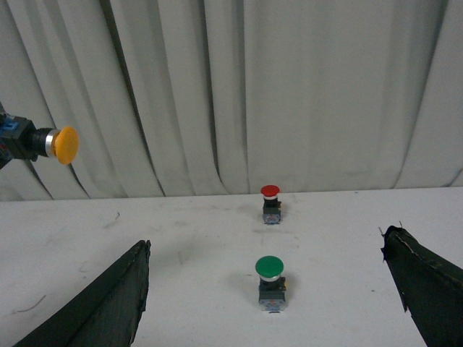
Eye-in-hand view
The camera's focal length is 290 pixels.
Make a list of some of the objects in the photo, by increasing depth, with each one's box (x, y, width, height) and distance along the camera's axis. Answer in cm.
yellow push button: [52, 127, 27, 38], 29.1 cm
green push button: [255, 256, 29, 22], 38.4 cm
red push button: [260, 185, 20, 12], 57.7 cm

